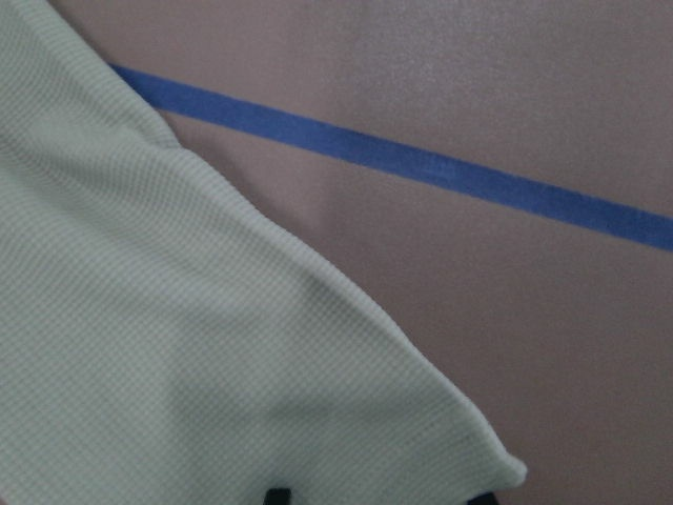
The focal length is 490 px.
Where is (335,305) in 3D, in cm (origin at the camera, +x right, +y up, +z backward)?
(-0.1, -1.6, -14.1)

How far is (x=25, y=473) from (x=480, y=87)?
17.7cm

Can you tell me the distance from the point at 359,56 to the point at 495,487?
5.32 inches

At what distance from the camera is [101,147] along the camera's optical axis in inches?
5.90

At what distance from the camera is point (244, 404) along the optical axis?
14.2cm

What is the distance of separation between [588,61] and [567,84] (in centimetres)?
1.0

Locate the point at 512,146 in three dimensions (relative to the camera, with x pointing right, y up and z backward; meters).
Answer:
(0.055, 0.033, -0.152)

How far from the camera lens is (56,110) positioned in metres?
0.15

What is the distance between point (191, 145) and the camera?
156 millimetres

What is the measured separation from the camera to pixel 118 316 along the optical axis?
0.15 meters

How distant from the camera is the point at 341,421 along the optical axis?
14.1 centimetres

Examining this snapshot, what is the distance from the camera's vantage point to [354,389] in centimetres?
13.8

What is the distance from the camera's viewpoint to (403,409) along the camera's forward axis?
13.8 centimetres

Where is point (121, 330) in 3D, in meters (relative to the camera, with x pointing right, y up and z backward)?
(-0.065, -0.024, -0.147)

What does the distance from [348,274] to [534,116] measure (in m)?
0.08

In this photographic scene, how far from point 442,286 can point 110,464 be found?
0.11 m

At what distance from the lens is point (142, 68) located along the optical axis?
0.16m

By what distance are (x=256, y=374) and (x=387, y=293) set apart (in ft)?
0.15
